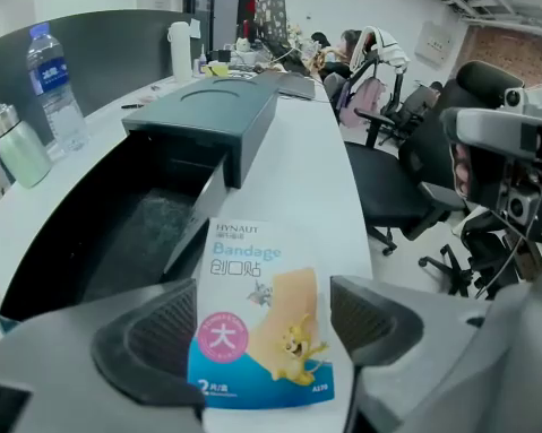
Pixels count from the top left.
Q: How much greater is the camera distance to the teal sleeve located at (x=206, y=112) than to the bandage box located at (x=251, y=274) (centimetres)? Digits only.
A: 4.2
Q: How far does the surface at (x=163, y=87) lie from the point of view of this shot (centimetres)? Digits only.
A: 39.0
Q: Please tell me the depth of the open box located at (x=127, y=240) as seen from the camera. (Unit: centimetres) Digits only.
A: 13.5
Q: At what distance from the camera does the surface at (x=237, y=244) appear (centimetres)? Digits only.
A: 12.9
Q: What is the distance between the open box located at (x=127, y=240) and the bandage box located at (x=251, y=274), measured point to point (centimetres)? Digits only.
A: 12.8
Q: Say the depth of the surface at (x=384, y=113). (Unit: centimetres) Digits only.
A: 195.5
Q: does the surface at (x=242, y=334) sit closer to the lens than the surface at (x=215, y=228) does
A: Yep.
